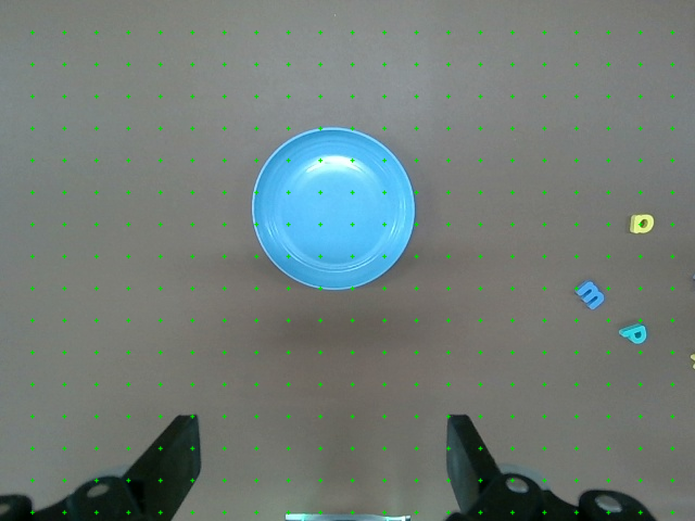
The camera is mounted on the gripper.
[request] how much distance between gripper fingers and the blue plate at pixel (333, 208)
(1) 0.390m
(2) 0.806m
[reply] (1) 0.390m
